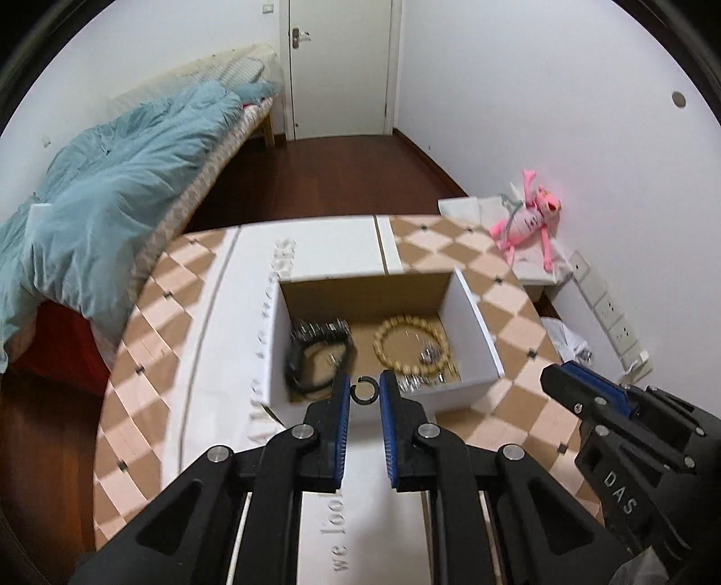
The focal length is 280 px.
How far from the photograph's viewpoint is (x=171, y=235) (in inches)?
19.05

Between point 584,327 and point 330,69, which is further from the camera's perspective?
point 330,69

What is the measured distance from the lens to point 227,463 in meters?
0.06

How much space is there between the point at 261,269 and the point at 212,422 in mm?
212

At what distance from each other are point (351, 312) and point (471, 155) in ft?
4.13

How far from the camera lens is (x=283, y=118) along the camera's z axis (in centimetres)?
185.4

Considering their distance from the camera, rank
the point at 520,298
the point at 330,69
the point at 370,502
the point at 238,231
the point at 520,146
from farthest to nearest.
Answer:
the point at 330,69 > the point at 520,146 > the point at 238,231 > the point at 520,298 > the point at 370,502

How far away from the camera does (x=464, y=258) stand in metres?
0.38

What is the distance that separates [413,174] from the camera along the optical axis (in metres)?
1.60

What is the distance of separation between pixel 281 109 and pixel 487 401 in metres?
2.44

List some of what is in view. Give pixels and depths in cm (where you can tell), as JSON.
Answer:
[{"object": "blue quilt", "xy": [113, 180]}, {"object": "small black open ring", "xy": [366, 389]}, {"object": "checkered table", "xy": [509, 288], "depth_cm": 34.9}, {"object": "white open box", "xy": [473, 324], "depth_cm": 23.3}, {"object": "wooden bead bracelet", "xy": [412, 344]}]

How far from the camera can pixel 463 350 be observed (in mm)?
255

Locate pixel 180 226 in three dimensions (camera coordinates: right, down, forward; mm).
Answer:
(-420, -185, 523)

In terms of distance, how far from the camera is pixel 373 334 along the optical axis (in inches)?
11.67

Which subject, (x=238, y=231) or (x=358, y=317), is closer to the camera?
(x=358, y=317)

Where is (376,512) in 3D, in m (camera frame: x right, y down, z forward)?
(0.012, 0.171, 0.183)

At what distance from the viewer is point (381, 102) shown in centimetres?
188.3

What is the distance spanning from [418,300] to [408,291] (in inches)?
0.78
